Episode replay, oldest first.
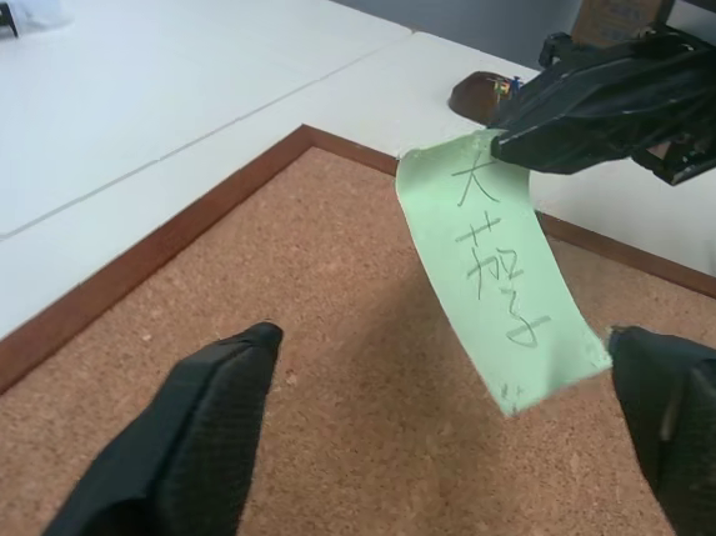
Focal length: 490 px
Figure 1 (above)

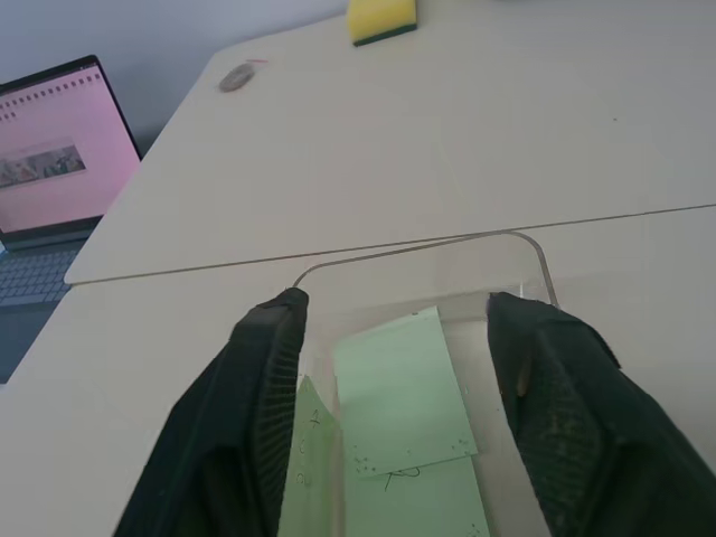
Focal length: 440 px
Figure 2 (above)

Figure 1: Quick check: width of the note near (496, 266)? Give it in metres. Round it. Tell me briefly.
Approximately 0.03 meters.
